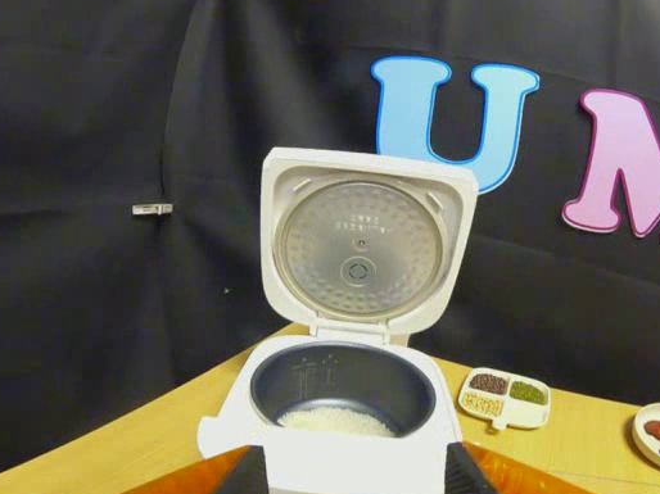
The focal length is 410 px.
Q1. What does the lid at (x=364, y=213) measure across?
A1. 23.9 cm

